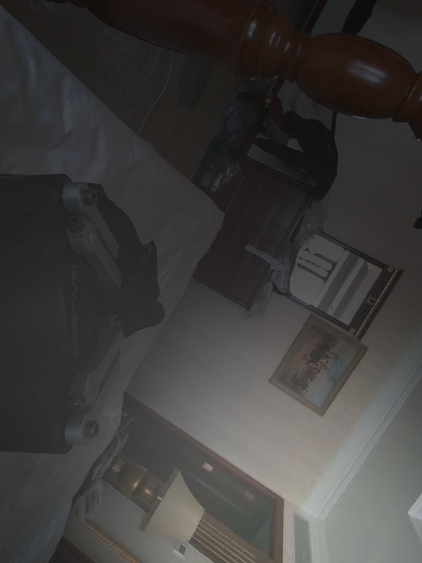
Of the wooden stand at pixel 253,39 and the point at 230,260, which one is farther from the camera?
the point at 230,260
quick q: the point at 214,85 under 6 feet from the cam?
nope
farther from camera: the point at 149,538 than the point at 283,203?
nope
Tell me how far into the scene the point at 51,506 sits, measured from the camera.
~4.5 feet
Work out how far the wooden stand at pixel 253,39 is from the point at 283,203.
~8.5 feet
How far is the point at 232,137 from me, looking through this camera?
~9.3 feet
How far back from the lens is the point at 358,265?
~10.5 feet
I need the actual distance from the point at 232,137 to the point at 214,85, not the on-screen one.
~2.0 feet
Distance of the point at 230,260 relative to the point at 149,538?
~7.1 feet
